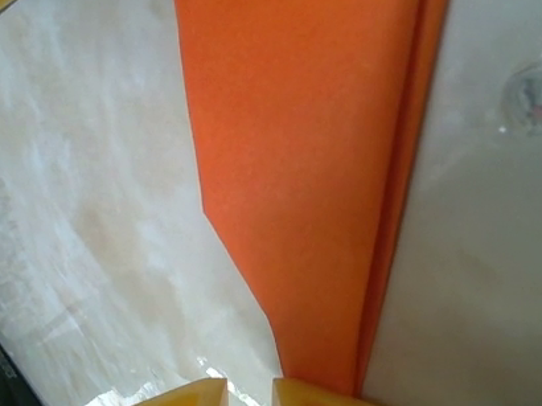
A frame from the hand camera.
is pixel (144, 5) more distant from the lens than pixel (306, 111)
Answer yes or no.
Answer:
yes
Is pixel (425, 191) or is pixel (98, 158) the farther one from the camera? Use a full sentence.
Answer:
Checking pixel (425, 191) against pixel (98, 158), the farther from the camera turns out to be pixel (98, 158).
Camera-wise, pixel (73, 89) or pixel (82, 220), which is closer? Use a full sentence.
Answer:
Of pixel (73, 89) and pixel (82, 220), the shallower in depth is pixel (73, 89).
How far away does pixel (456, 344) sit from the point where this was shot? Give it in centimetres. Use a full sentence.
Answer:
The depth of pixel (456, 344) is 6.5cm.
